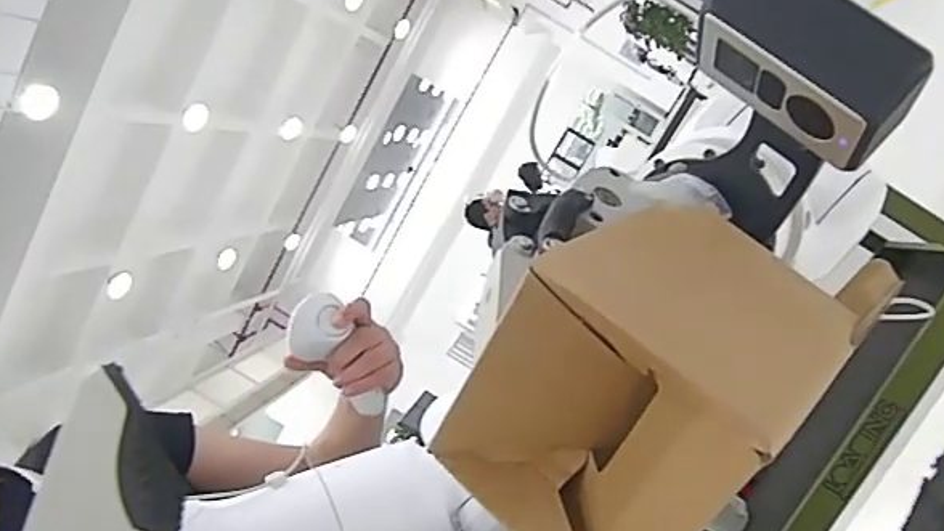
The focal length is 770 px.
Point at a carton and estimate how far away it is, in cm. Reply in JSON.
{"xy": [659, 356], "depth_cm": 19.1}
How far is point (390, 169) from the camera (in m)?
6.477
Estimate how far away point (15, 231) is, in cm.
447.7
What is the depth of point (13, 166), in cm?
437.7
